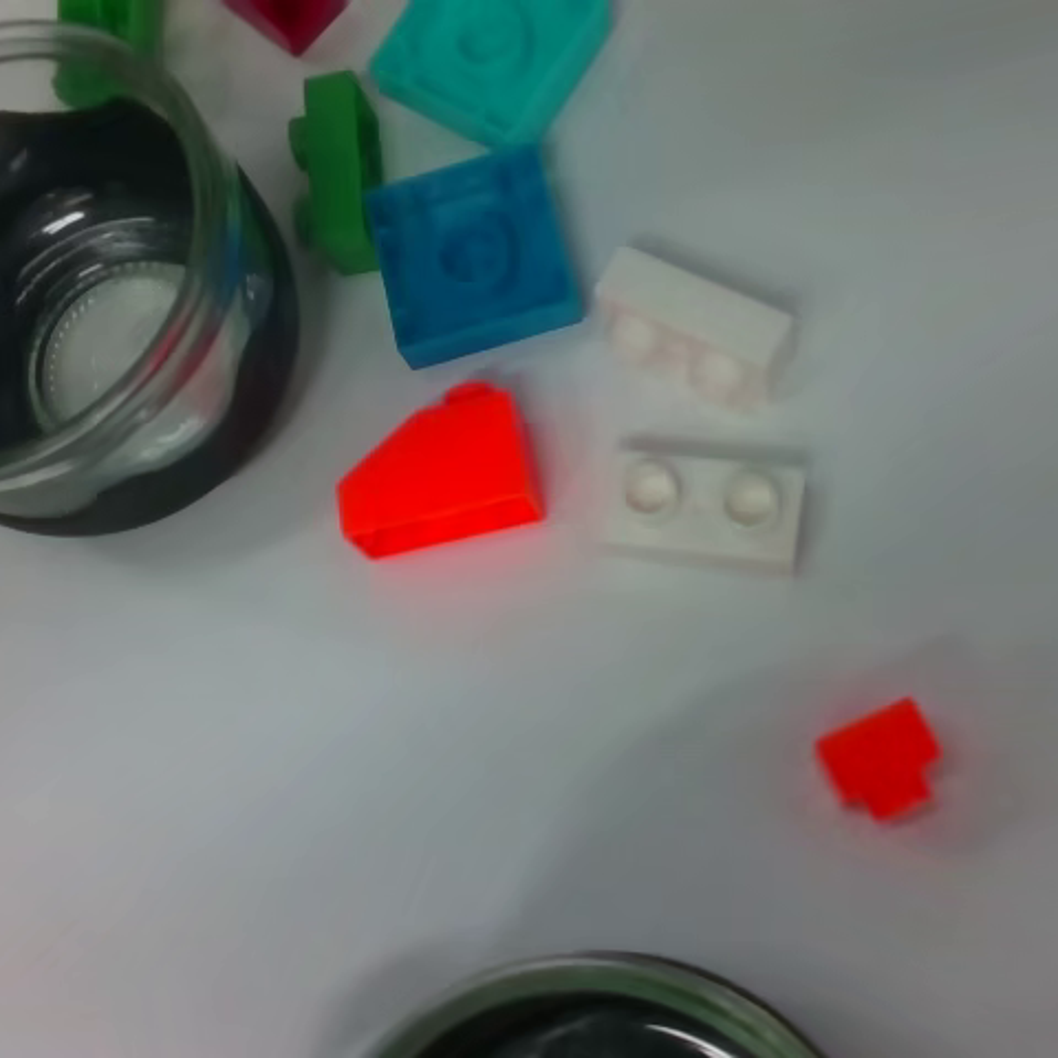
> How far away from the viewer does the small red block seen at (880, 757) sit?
about 8 inches
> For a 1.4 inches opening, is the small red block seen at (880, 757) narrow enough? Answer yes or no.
yes
